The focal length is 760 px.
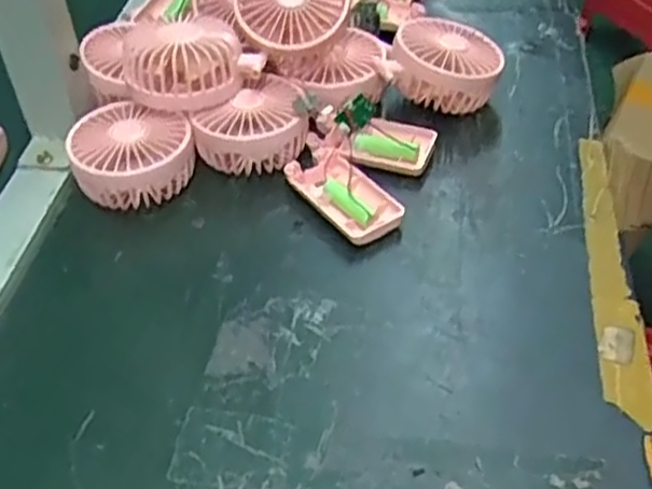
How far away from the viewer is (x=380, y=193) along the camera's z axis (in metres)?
0.531

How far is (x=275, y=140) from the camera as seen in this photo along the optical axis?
1.847ft

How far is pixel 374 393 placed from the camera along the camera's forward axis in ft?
1.417

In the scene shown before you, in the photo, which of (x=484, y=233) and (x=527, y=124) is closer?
(x=484, y=233)

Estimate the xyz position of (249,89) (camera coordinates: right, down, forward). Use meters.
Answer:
(-0.058, -0.117, 0.577)

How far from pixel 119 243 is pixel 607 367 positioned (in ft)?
1.088

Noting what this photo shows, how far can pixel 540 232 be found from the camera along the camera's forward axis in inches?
20.38

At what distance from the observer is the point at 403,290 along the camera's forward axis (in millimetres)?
487

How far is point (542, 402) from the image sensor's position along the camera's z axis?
1.378 feet

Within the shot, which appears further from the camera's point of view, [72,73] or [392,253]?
[72,73]

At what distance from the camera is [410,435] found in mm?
408

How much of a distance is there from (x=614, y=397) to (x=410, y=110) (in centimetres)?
29.6

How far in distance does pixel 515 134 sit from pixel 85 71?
34.1cm

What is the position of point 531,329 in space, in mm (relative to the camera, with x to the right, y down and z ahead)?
(125, 51, 459)

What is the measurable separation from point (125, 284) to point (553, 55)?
42.7 cm

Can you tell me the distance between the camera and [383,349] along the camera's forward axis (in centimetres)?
45.6

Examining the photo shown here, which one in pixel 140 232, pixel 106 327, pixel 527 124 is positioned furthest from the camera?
pixel 527 124

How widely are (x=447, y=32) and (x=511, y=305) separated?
253 mm

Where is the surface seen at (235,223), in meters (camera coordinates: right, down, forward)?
(-0.064, -0.015, 0.535)

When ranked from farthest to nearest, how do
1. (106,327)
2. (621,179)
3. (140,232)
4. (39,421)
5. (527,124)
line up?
(621,179)
(527,124)
(140,232)
(106,327)
(39,421)

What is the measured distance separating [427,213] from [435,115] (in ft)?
0.370

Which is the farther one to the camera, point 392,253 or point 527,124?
point 527,124

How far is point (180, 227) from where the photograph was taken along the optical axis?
539 mm
